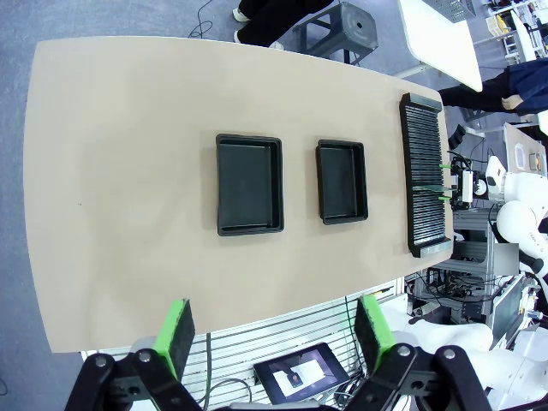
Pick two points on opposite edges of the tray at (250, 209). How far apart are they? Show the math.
Real size ≈ 12.5 cm
Edges: (219, 185), (281, 184)
Size in pixels = √((281 − 219)² + (185 − 184)²) = 62 px
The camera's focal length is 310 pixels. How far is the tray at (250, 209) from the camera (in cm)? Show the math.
Depth = focal length × real size ÷ size in pixels = 310 × 12.5 ÷ 62 = 62.5 cm
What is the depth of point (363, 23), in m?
1.410
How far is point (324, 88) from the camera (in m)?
0.700
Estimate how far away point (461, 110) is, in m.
2.586
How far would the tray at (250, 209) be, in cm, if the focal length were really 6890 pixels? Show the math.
Depth = focal length × real size ÷ size in pixels = 6890 × 12.5 ÷ 62 = 1389.1 cm
